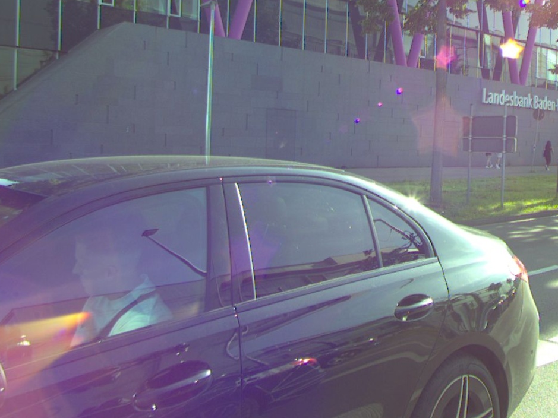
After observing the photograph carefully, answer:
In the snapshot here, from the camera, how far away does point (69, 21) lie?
2078 cm

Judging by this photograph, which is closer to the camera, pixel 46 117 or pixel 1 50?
pixel 46 117

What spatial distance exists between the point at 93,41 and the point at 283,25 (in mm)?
9524

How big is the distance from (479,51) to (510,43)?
2.07 m

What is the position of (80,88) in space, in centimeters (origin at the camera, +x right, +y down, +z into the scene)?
(-638, -375, 1904)

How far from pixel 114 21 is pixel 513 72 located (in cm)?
2454

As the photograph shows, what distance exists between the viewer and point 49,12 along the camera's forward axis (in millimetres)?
20326

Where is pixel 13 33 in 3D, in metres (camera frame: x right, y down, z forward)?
(-8.93, -5.70, 19.85)

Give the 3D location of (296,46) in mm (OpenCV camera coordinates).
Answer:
(831, -7210, 26577)

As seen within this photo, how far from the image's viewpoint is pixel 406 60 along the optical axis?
28.6m

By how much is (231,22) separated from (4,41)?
7997 millimetres

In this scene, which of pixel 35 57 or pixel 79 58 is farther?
pixel 35 57

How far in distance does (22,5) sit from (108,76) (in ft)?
12.9

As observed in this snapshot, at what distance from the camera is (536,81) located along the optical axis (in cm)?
3842

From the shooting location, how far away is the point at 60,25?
20598 mm

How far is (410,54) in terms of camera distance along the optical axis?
1146 inches

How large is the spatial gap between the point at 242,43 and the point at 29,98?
8.13 metres

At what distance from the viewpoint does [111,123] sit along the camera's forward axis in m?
19.8

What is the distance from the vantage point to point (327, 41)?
27676 millimetres

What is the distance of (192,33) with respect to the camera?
2120cm

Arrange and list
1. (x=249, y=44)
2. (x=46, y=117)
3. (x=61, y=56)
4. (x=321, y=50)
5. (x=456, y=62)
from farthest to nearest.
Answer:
(x=456, y=62) → (x=321, y=50) → (x=249, y=44) → (x=61, y=56) → (x=46, y=117)

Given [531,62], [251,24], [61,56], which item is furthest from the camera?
[531,62]

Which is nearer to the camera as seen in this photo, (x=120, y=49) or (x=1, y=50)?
(x=120, y=49)
